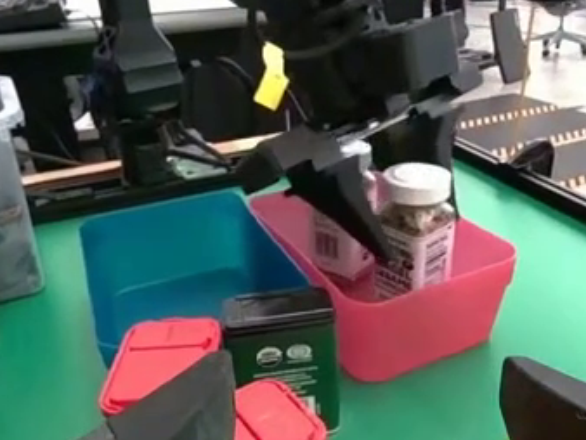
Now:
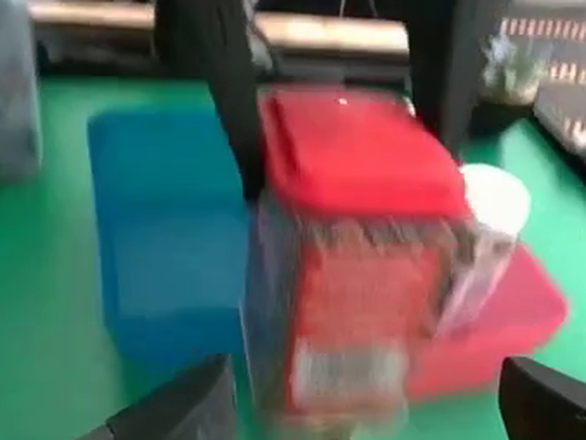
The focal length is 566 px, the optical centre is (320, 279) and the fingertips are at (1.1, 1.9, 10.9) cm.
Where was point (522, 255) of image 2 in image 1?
[465, 224]
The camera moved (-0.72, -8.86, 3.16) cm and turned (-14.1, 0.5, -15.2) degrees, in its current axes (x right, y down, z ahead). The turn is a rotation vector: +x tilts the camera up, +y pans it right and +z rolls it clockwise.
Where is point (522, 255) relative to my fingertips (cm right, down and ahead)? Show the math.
Same point in image 1: (465, 224)
Lens distortion: small
With the camera's turn undone = (465, 224) rotated by (14.1, -0.5, 15.2) degrees = (495, 121)
Shift in y = 121 - 255 = -134 px
Pixels from centre = 121 - 279 = -158 px
Depth = (focal length · move down - pixels from centre · move ahead) / shift = (566 · (-8.86) - (-158) · 3.16) / (-134) = (-5014.76 - (-499.28)) / (-134) = -4515.48 / (-134) = 33.7 cm
Right of the camera = (x - centre x) · depth / focal length = (522 - 320) · 33.7 / 566 = 12.0 cm
Down from the camera = (y - centre y) · depth / focal length = (255 - 279) · 33.7 / 566 = -1.4 cm
From the fingertips = (right, down, depth) - fingertips = (12.0, -1.4, 33.7) - (1.1, 1.9, 10.9) = (10.9, -3.3, 22.8) cm
Would the fingertips close on that exact spot? no
